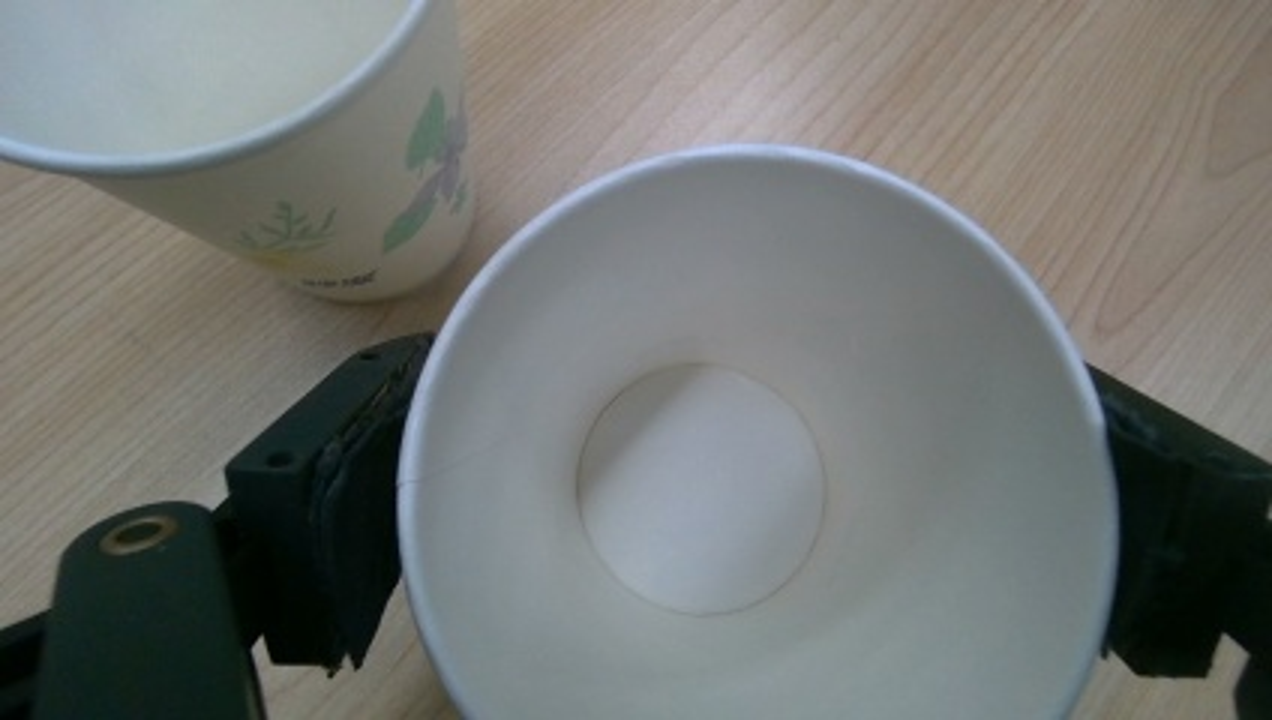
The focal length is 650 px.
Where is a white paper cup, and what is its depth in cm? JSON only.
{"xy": [706, 496], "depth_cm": 13.3}
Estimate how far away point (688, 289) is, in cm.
10.4
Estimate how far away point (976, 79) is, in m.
0.17
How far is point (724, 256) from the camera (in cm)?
9.6
